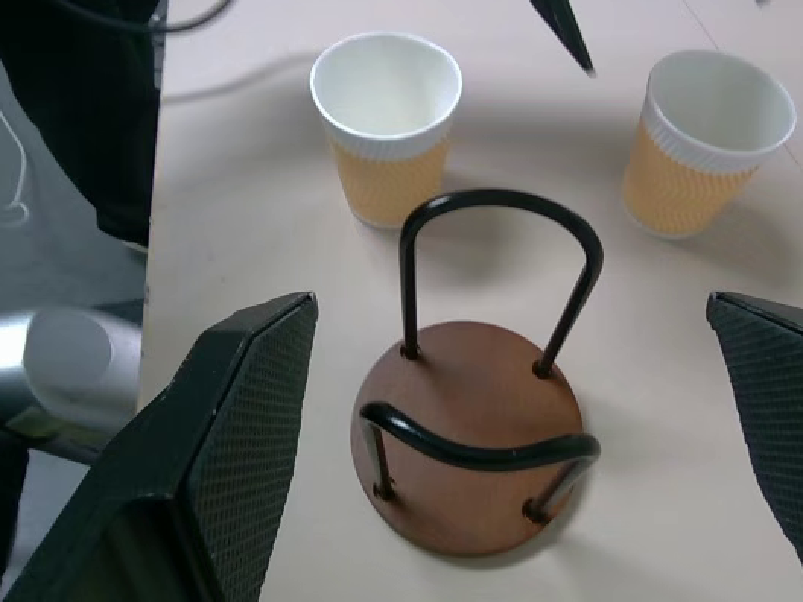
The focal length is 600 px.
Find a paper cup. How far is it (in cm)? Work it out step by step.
Position in the image: (387, 88)
Edges: (332, 145), (455, 105)
Size in the image = sqrt((455 - 332)^2 + (145 - 105)^2) = 129 px
True size ≈ 6.3 cm
Distance = focal length * true size / size in the image = 600 * 6.3 / 129 = 29.3 cm
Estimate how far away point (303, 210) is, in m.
0.346
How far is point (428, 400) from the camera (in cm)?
27.8
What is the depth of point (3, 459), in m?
0.363
